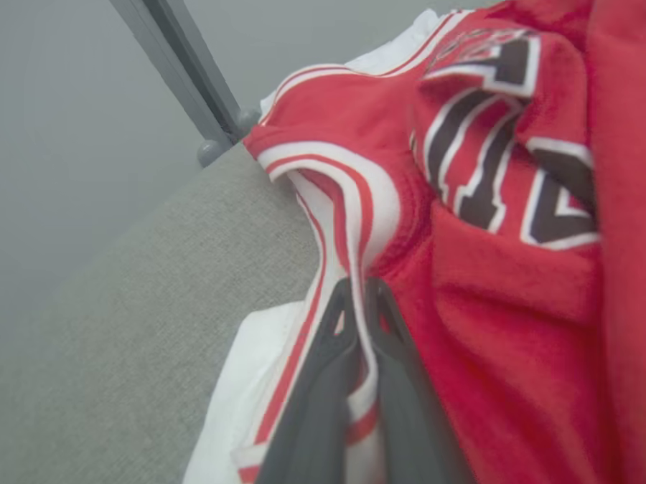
> Is point column 230, row 186 more remote from the camera than point column 178, row 323?
Yes.
> please estimate depth for point column 85, row 465
Report lengths in centimetres.
14.0 cm.
> Can you tell how far point column 266, row 276 is from the camera? Report lengths in centimetres.
16.8 cm.
> Depth check: is point column 244, row 299 in front of point column 227, row 188 from the camera's point of view?
Yes.
